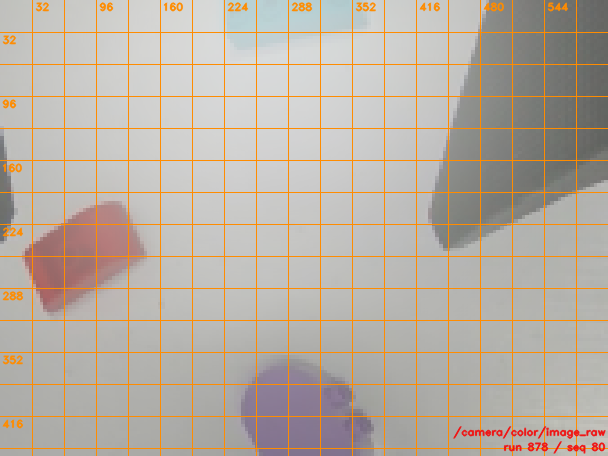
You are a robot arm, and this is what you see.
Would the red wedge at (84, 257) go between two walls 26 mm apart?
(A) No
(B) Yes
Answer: (A)
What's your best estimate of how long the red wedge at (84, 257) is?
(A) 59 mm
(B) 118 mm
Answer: (A)
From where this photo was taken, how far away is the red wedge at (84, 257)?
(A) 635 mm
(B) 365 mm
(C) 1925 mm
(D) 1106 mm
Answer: (B)
